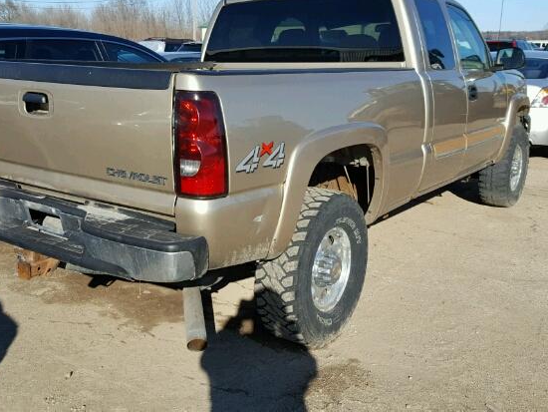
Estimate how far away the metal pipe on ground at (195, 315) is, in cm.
296.7
